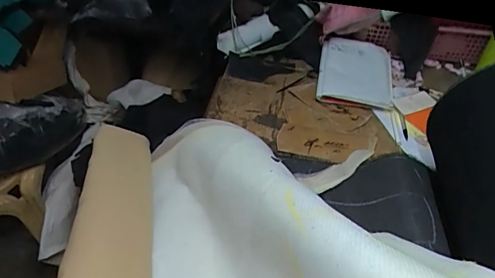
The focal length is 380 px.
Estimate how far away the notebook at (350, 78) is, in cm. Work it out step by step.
Endpoints: (318, 74), (391, 74)
Physical size ~ 15.1 cm
Apparent size = 391 - 318 = 73 px
Depth = focal length * physical size / apparent size = 380 * 15.1 / 73 = 78.6 cm
